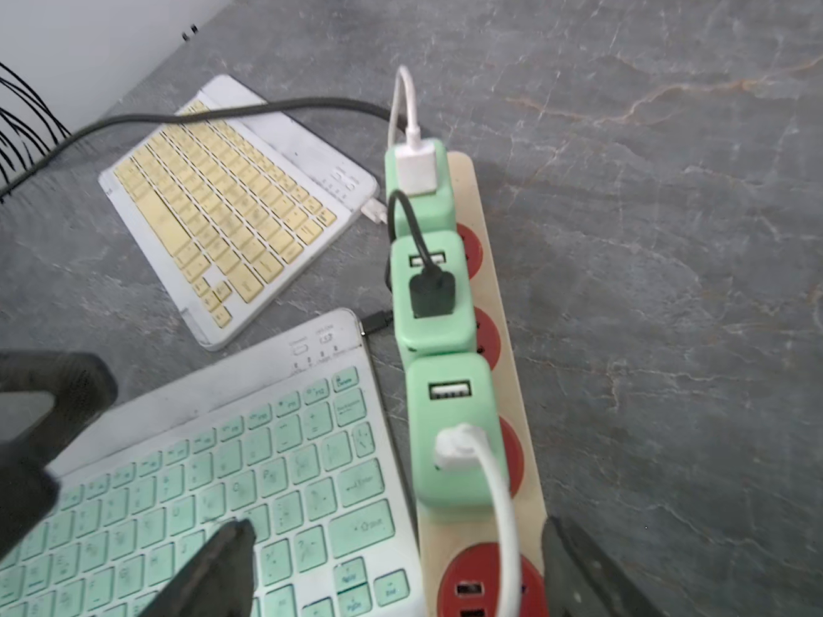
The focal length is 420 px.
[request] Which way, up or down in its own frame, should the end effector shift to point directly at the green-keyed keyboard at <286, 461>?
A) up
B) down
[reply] B) down
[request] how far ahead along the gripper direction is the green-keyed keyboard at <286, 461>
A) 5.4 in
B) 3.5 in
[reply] B) 3.5 in
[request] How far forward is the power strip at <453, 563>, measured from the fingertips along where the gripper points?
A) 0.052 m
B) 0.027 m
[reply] B) 0.027 m
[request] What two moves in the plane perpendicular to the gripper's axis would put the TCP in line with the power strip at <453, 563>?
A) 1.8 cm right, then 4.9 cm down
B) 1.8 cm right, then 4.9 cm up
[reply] A) 1.8 cm right, then 4.9 cm down
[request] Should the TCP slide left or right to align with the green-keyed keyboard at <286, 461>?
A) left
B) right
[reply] A) left
